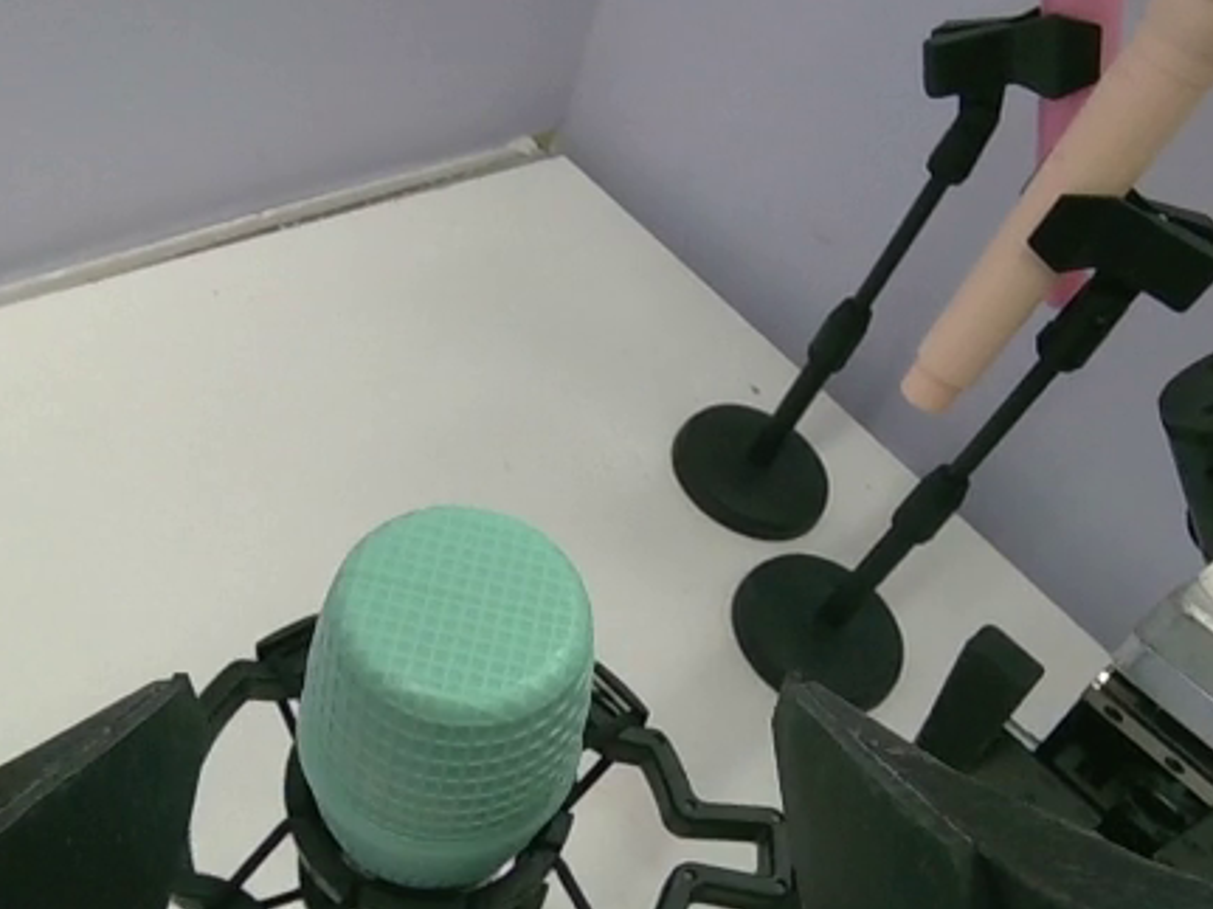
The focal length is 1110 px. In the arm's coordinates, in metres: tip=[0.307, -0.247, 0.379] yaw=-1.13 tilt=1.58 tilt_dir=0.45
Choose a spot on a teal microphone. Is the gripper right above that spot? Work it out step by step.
Teal microphone: at (443, 713)
Going straight down, the gripper lands at: (486, 712)
Offset right in the image ≈ -0.006 m
Offset up in the image ≈ -0.003 m
Image right, in the arm's axes = (cos(yaw), sin(yaw)) = (cos(-1.13), sin(-1.13)) = (0.427, -0.904)
Image up, in the arm's axes = (-sin(yaw), cos(yaw)) = (0.904, 0.427)
Move = offset right · image right + offset up · image up = -0.006 · (0.427, -0.904) + (-0.003) · (0.904, 0.427) = (-0.005, 0.004) m
Goal = tip + move = (0.307, -0.247) + (-0.005, 0.004) = (0.302, -0.243) m
Length of the move = √((-0.005)² + 0.004²) = 0.006 m
Lined up (within 0.02 m)? 0.006 < 0.02, so yes
